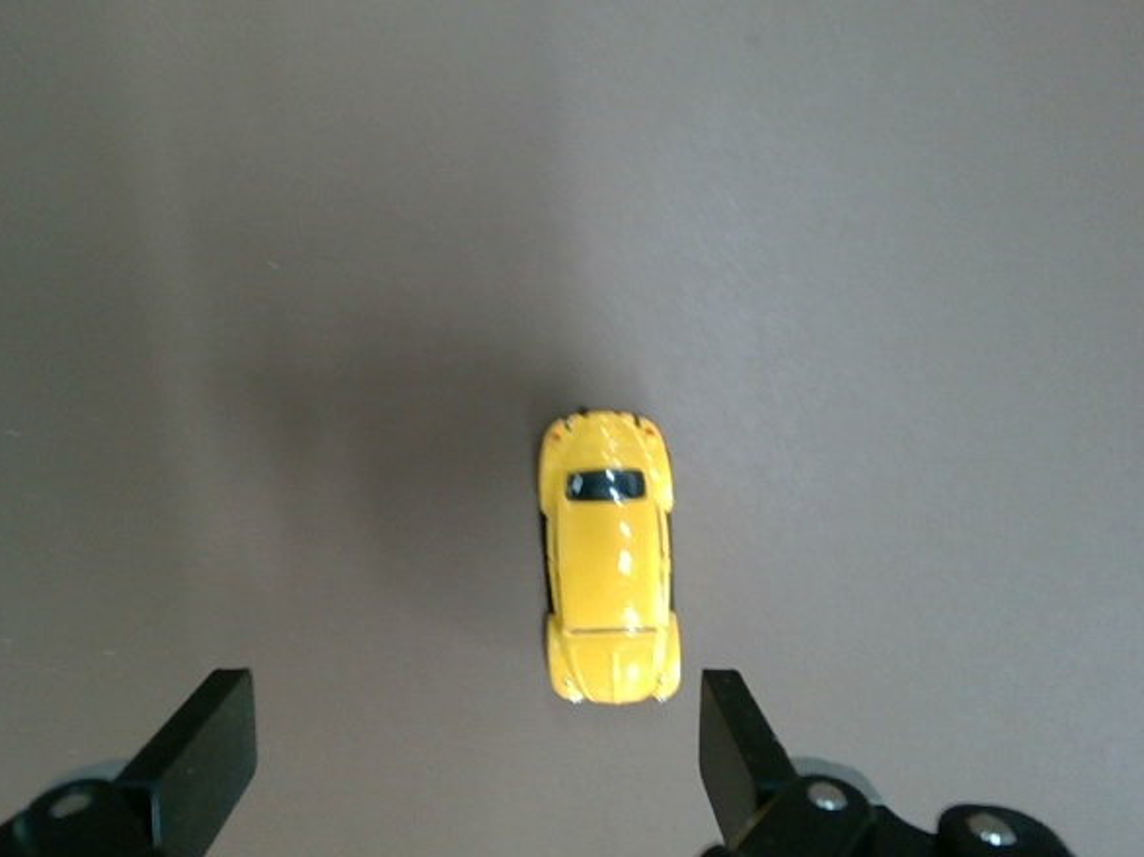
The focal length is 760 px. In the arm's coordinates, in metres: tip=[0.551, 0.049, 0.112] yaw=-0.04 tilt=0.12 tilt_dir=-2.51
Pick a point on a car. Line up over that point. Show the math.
Car: at (607, 554)
Where the gripper would land: (528, 512)
Error right in the picture: about 0.029 m
Error up in the picture: about -0.004 m
Picture right, in the arm's axes = (cos(yaw), sin(yaw)) = (cos(-0.04), sin(-0.04)) = (0.999, -0.040)
Picture up, in the arm's axes = (-sin(yaw), cos(yaw)) = (0.040, 0.999)
Move = error right * picture right + error up * picture up = 0.029 * (0.999, -0.040) + (-0.004) * (0.040, 0.999) = (0.029, -0.005) m
New position = tip + move = (0.551, 0.049) + (0.029, -0.005) = (0.580, 0.044) m
Distance to move = sqrt(0.029^2 + (-0.005)^2) = 0.029 m
Already lined up (within 0.02 m)? 0.029 >= 0.02, so no
